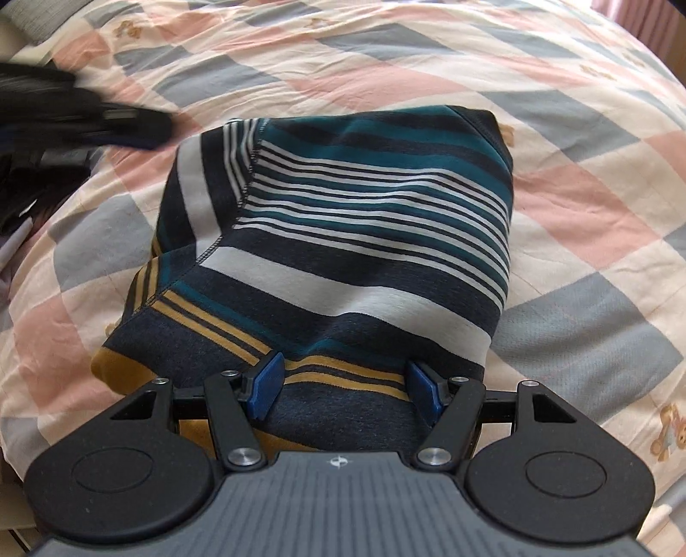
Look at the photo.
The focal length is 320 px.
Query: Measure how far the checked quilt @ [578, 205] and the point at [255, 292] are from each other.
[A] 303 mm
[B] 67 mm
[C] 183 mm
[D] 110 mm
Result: A
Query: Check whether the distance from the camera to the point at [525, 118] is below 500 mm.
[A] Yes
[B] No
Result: A
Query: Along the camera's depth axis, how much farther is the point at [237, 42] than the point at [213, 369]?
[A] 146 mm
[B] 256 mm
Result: B
